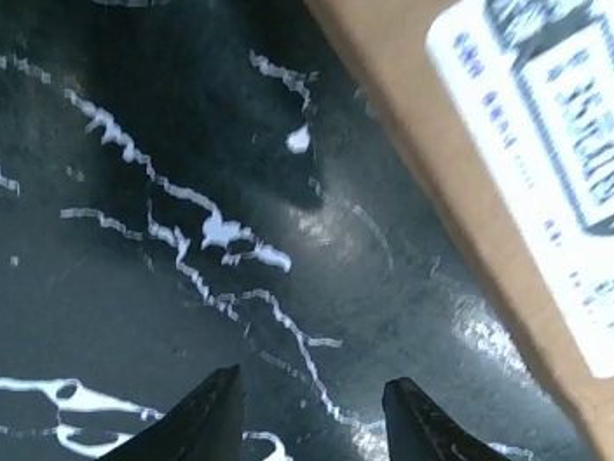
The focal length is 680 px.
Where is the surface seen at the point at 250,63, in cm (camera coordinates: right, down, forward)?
(-1.3, -3.7, 15.8)

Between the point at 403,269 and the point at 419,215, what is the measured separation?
0.02 m

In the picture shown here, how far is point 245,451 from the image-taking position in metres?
0.21

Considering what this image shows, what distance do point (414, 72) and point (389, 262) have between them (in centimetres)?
10.7

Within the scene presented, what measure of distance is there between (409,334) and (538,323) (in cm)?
9.4

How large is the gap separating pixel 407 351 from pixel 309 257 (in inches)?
1.89

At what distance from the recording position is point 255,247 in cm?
18.1

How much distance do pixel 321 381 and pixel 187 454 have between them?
118mm

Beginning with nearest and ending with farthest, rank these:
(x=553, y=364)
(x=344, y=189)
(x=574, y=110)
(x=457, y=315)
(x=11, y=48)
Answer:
(x=574, y=110), (x=553, y=364), (x=11, y=48), (x=344, y=189), (x=457, y=315)

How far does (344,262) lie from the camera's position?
0.19 metres

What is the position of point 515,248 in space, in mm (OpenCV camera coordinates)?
(32, 3, 103)

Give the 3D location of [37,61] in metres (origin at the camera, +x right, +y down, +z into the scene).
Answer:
(-0.057, -0.036, 0.150)

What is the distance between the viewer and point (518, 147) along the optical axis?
0.09 metres

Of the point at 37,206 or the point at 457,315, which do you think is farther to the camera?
the point at 457,315

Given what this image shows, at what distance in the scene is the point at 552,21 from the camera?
0.09 metres

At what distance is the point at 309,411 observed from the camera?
21.2cm

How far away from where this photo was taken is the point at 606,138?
9.5 centimetres

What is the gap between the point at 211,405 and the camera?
114mm

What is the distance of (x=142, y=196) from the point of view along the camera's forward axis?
16.8cm

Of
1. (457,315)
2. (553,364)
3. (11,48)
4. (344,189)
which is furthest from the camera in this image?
(457,315)

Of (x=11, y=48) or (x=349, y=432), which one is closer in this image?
(x=11, y=48)

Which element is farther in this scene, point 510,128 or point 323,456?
point 323,456

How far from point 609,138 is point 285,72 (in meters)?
0.08
